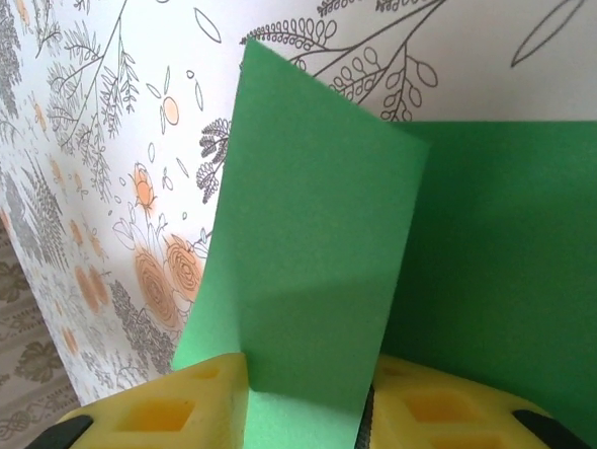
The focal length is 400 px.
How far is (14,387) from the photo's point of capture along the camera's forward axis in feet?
1.998

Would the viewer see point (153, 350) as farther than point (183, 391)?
Yes

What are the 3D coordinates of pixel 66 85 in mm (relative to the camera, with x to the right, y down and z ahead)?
(-115, -68, 191)

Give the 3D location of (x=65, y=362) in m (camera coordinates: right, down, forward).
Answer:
(-0.331, 0.196, 0.556)

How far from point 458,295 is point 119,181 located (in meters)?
0.158

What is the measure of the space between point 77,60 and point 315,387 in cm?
17.0

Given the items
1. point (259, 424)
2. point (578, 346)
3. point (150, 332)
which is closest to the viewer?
point (578, 346)

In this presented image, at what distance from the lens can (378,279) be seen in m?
0.071

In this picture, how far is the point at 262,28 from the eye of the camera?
0.087m

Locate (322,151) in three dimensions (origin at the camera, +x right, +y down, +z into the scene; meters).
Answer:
(0.004, -0.013, 0.071)

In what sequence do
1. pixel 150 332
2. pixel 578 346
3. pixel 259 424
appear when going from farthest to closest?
pixel 150 332
pixel 259 424
pixel 578 346

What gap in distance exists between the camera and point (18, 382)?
2.010 feet

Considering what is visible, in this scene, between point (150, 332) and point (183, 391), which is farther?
point (150, 332)

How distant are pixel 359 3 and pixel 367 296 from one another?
53 mm

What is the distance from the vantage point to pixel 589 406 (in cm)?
6.3

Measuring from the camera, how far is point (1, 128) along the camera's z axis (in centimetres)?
34.9

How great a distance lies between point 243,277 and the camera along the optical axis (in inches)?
3.49

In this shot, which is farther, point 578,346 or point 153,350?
point 153,350

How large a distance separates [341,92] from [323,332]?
4.8cm

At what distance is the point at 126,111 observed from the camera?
0.151m

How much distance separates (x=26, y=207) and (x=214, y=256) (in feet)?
1.258

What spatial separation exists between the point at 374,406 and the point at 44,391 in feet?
2.433

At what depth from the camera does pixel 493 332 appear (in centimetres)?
7.0
